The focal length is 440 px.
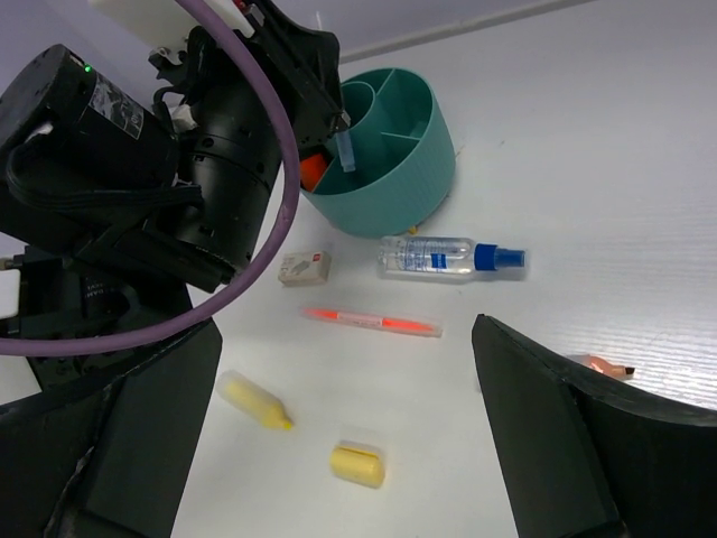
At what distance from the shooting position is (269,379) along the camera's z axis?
427mm

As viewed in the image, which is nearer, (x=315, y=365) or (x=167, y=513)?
(x=167, y=513)

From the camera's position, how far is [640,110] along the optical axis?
38.5 cm

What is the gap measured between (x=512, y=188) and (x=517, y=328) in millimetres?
137

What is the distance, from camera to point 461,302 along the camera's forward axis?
0.377m

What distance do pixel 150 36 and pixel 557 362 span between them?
0.807ft

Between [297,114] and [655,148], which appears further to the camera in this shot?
[655,148]

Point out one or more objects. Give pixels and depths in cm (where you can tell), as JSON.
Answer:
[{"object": "teal organizer", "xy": [394, 169]}, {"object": "yellow stub", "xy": [359, 464], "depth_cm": 33.2}, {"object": "spray bottle", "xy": [443, 256], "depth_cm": 37.4}, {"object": "orange pen", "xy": [373, 323], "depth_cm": 40.2}]

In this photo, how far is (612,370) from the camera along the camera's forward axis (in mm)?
296

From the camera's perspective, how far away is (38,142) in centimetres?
15.1

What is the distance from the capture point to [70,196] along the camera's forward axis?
16.5 cm

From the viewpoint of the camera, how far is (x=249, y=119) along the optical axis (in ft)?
0.744

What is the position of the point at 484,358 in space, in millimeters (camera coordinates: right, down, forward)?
(38, 27, 137)

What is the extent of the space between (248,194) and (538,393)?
0.172m

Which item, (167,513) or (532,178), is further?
(532,178)

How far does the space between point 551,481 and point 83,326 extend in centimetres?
20.1

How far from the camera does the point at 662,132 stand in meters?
0.367

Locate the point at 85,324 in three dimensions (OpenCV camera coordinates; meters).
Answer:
(-0.126, 0.024, 0.201)
